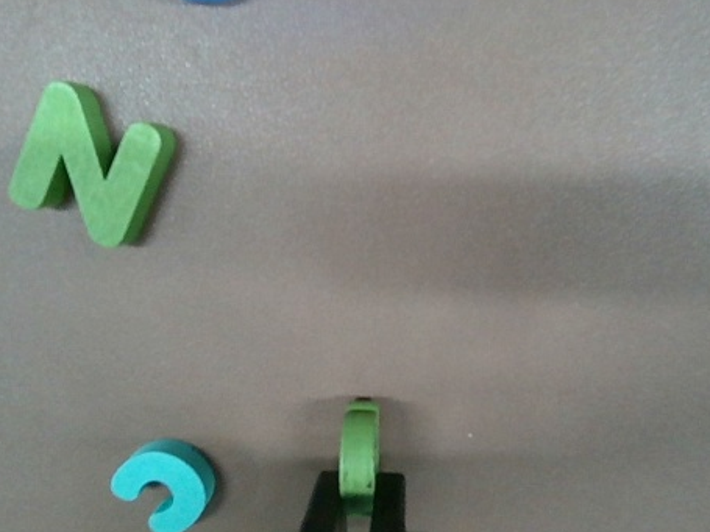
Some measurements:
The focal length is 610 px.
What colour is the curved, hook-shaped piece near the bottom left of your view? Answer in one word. Turquoise
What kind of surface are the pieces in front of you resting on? A plain, smooth greyish-brown surface
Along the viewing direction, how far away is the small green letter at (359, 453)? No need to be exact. Roughly 144 millimetres.
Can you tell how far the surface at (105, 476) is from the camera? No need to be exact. Roughly 170 millimetres.
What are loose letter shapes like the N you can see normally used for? They are normally used for learning the alphabet and spelling out words.
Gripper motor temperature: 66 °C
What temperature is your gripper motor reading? My gripper motor is reading 66 °C.
